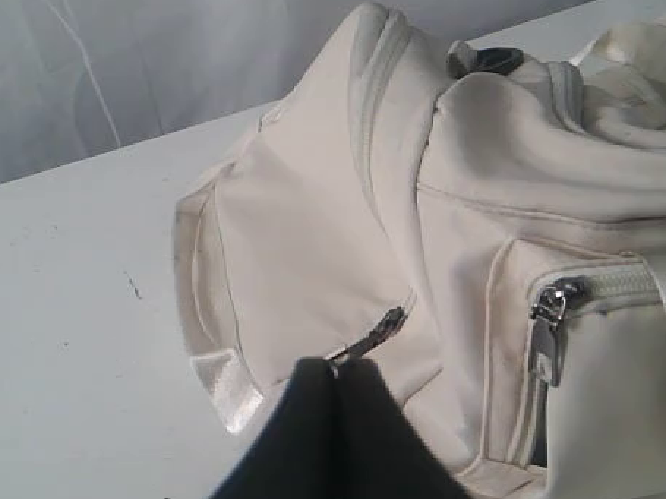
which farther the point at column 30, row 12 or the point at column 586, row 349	the point at column 30, row 12
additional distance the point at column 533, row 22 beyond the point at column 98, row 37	0.135 meters
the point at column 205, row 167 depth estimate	0.649 meters
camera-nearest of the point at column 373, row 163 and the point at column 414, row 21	the point at column 373, row 163
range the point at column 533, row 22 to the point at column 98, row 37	0.499 meters
